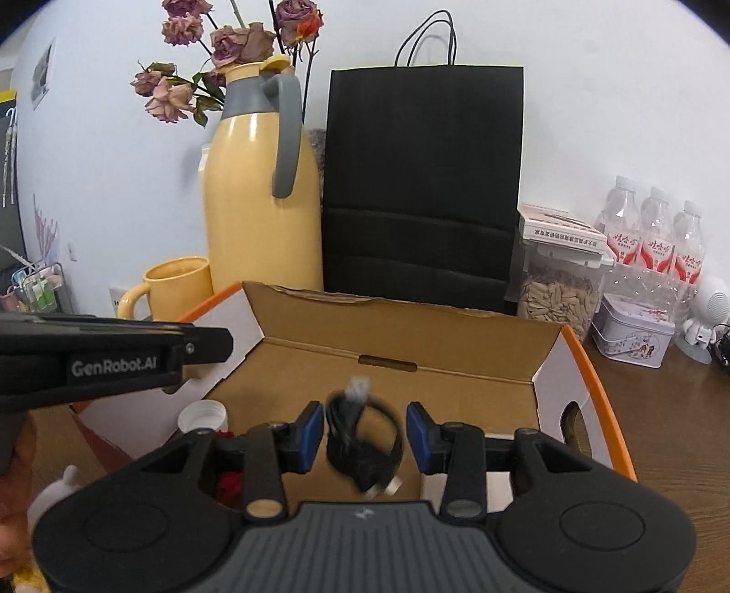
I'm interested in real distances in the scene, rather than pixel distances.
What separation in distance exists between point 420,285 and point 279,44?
0.370 meters

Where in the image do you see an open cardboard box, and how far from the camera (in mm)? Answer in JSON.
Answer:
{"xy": [411, 319], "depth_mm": 310}

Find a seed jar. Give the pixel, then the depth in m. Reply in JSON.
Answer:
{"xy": [557, 288], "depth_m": 0.350}

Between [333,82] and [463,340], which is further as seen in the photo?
[333,82]

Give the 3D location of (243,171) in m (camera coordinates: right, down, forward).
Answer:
(-0.122, -0.159, 0.300)

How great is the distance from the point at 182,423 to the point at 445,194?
1.201ft

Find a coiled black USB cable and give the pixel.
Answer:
(361, 445)

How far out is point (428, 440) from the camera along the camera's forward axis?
9.9 centimetres

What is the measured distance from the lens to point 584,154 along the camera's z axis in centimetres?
36.7

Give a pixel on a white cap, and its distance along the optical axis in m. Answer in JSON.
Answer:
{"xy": [203, 415], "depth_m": 0.244}

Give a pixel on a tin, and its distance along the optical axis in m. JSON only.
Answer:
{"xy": [634, 333], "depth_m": 0.321}

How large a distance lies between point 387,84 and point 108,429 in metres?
0.460

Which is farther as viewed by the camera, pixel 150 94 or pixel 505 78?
pixel 150 94

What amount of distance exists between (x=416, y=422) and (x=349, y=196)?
377 millimetres

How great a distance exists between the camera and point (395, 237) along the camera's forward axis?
0.423 metres

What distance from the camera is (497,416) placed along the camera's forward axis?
0.271m

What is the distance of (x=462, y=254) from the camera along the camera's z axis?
39.6 cm

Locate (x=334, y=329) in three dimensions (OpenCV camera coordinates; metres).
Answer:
(-0.031, 0.000, 0.339)

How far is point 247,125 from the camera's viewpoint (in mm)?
288

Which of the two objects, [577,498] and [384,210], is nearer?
[577,498]

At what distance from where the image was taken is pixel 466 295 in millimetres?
414

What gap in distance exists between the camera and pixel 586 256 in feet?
1.010
